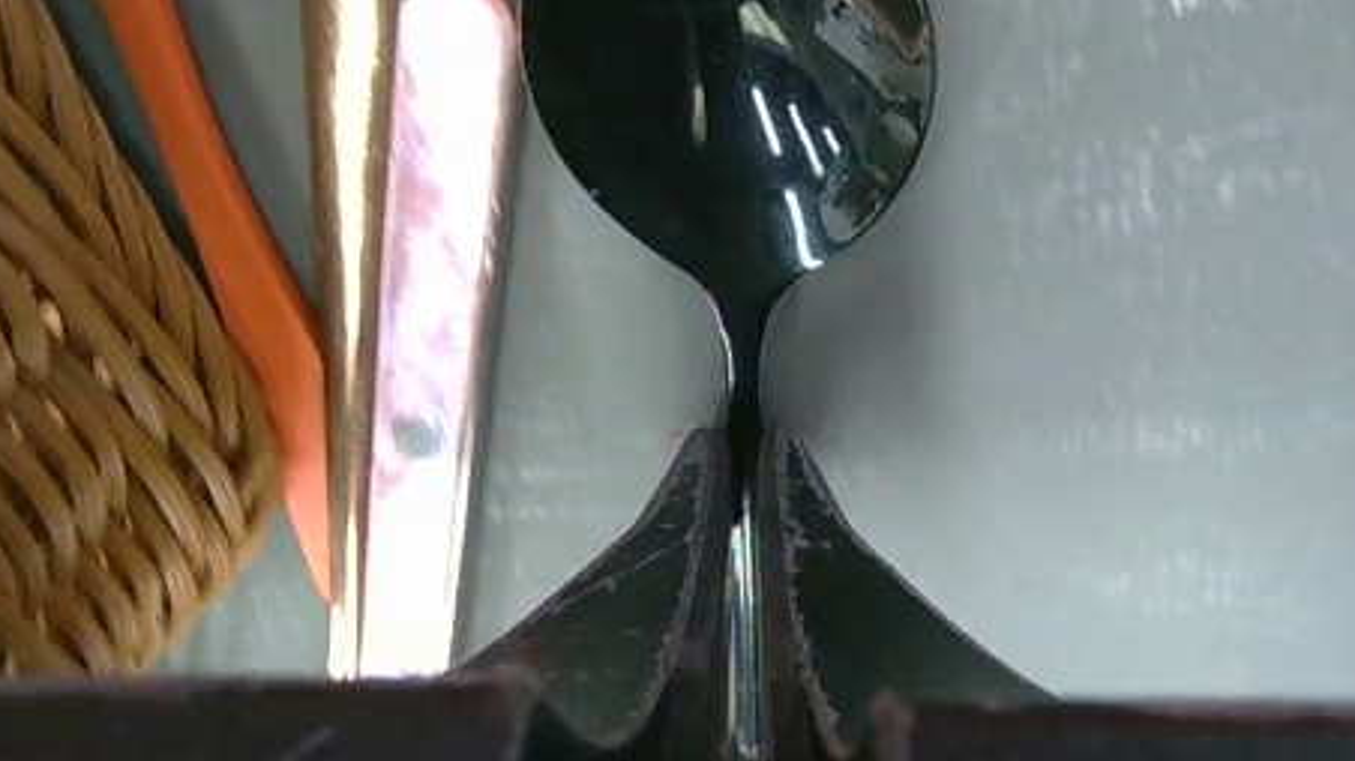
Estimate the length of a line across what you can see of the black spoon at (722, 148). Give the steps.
True size: about 3.8 cm
Endpoints: (606, 211), (930, 36)
Size in pixels = sqrt((930 - 606)^2 + (211 - 36)^2) = 368 px
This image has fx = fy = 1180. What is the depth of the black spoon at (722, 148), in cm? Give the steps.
Depth = focal length * true size / size in pixels = 1180 * 3.8 / 368 = 12.2 cm
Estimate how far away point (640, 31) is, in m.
0.115
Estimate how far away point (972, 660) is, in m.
0.079
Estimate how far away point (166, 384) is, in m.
0.133
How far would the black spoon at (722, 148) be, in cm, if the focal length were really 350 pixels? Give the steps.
Depth = focal length * true size / size in pixels = 350 * 3.8 / 368 = 3.6 cm
